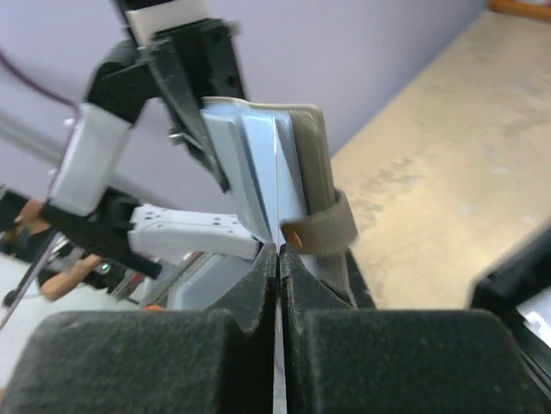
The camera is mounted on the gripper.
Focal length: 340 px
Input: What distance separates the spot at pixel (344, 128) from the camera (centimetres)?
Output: 76.6 centimetres
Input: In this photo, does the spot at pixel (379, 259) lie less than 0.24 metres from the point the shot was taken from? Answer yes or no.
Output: no
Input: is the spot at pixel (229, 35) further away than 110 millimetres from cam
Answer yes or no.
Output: yes
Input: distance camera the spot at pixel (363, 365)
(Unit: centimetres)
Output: 3.1 centimetres
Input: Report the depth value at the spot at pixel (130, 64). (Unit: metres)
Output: 0.332 metres
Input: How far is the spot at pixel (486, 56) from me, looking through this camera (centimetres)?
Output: 57.2 centimetres
